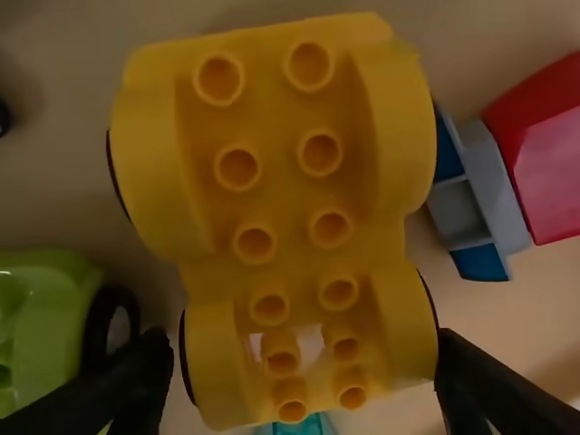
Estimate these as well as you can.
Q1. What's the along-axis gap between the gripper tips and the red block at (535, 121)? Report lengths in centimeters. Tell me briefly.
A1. Close to 0.7 cm.

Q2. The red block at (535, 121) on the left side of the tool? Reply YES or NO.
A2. NO

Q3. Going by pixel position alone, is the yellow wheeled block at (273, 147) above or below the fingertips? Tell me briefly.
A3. In the image, the yellow wheeled block at (273, 147) is above the fingertips.

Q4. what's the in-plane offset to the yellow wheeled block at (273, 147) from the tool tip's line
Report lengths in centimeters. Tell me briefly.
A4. 0.5 cm left and 5.5 cm up, then it's aligned.

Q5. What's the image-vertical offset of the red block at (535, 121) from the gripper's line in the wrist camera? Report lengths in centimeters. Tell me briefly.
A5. 5.9 cm up relative to the gripper axis.

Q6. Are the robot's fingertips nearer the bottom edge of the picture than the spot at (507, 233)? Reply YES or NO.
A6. YES.

